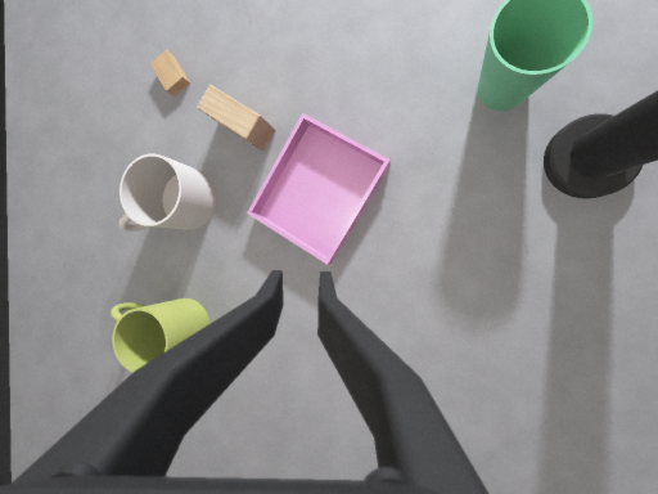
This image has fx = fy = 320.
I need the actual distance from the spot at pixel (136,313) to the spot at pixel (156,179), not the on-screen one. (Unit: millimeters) 188 mm
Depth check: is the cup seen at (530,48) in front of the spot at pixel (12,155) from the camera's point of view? Yes
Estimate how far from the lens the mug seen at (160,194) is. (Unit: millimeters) 479 mm
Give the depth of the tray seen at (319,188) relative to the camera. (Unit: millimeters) 433 mm
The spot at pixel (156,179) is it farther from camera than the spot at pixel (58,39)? No
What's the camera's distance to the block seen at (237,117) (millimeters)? 406 mm
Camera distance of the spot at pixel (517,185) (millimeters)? 383 mm
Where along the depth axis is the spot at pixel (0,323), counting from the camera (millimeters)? 1470 mm
